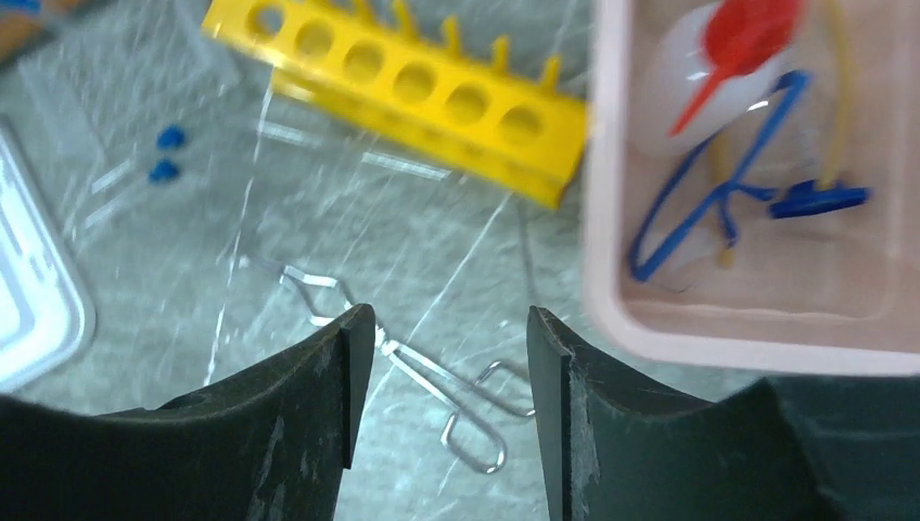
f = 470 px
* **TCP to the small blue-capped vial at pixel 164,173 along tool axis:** 0.196m
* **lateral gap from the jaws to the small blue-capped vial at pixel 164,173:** 0.227m left
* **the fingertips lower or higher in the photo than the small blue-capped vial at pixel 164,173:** lower
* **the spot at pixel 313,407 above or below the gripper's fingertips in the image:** below
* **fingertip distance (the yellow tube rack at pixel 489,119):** 0.142m
